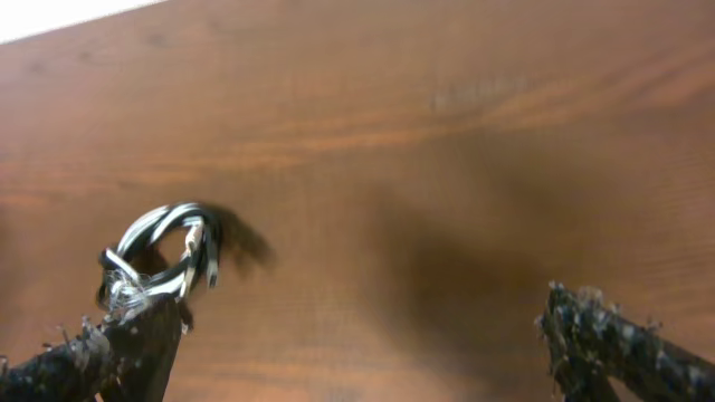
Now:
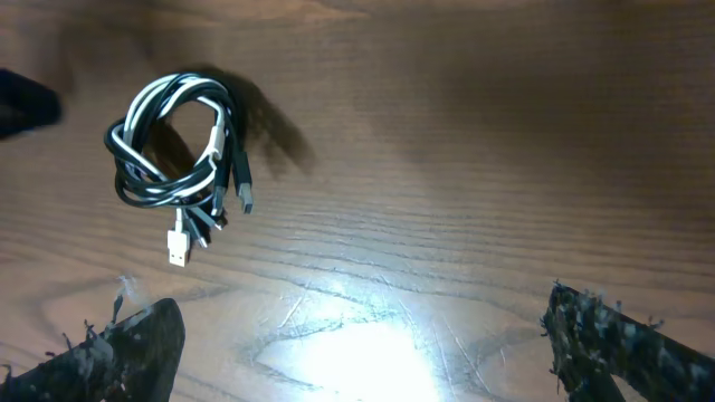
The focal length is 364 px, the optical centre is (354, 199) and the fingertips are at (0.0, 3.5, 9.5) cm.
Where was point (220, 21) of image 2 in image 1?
[211, 173]
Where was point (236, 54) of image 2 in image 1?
[221, 193]
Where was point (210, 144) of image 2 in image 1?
[188, 237]
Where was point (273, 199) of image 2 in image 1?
[241, 299]
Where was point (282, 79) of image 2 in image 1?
[256, 207]
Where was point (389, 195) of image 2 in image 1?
[342, 282]
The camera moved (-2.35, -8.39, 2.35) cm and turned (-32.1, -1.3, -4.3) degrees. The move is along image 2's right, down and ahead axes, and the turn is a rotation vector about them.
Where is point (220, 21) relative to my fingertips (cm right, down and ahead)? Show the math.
Match in image 1: (211, 173)
Lens distortion: small
With the camera's turn undone = (211, 173) rotated by (32.1, 1.3, 4.3) degrees = (199, -80)
Parallax in y = -80 - 21 = -101 px
Pixels from centre = -80 - 199 = -279 px
Depth = (focal length · move down - pixels from centre · move ahead) / parallax = (364 · (-8.39) - (-279) · 2.35) / (-101) = (-3053.96 - (-655.65)) / (-101) = -2398.31 / (-101) = 23.7 cm
Right of the camera = (x - centre x) · depth / focal length = (220 - 354) · 23.7 / 364 = -8.7 cm
Down from the camera = (y - centre y) · depth / focal length = (21 - 199) · 23.7 / 364 = -11.6 cm
From the fingertips = (right, down, depth) - fingertips = (-8.7, -11.6, 23.7) - (0.0, 3.5, 9.5) = (-8.7, -15.1, 14.2) cm
Between the fingers? no
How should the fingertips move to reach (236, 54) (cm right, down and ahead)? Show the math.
Match in image 1: (221, 193)
Lens distortion: small
With the camera's turn undone = (221, 193) rotated by (32.1, 1.3, 4.3) degrees = (215, -49)
Parallax in y = -49 - 54 = -103 px
Pixels from centre = -49 - 199 = -248 px
Depth = (focal length · move down - pixels from centre · move ahead) / parallax = (364 · (-8.39) - (-248) · 2.35) / (-103) = (-3053.96 - (-582.8)) / (-103) = -2471.16 / (-103) = 24.0 cm
Right of the camera = (x - centre x) · depth / focal length = (236 - 354) · 24.0 / 364 = -7.8 cm
Down from the camera = (y - centre y) · depth / focal length = (54 - 199) · 24.0 / 364 = -9.6 cm
From the fingertips = (right, down, depth) - fingertips = (-7.8, -9.6, 24.0) - (0.0, 3.5, 9.5) = (-7.8, -13.1, 14.5) cm
Between the fingers? no
